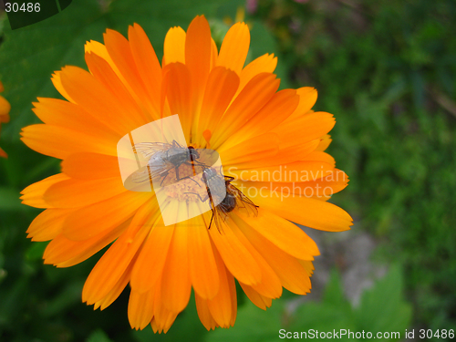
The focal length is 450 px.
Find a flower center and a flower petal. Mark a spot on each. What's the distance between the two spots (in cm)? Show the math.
Flower center: pixel (184, 185), depth ≈ 9.8 cm
Flower petal: pixel (119, 255), depth ≈ 8.1 cm
Gap in the image plane ≈ 1.6 cm
Depth gap = 9.8 - 8.1 = 1.7 cm
Straight-line distance = √(gap in the image plane² + depth gap²) = √(1.6² + 1.7²) = 2.3 cm
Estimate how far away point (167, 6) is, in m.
0.11
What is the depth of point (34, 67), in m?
0.10
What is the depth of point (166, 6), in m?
0.11
